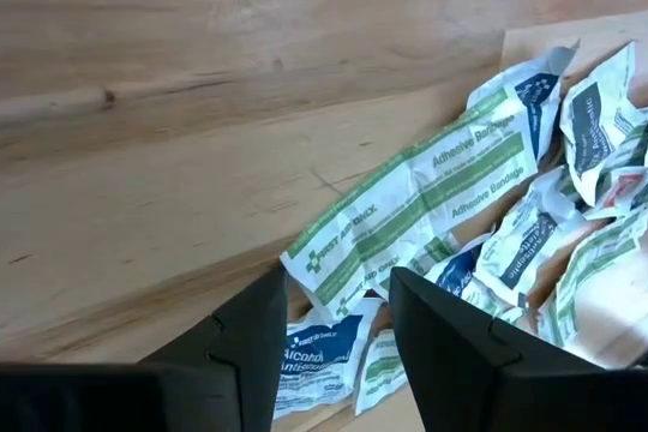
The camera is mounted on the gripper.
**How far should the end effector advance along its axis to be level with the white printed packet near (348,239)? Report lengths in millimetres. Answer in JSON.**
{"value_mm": 5}

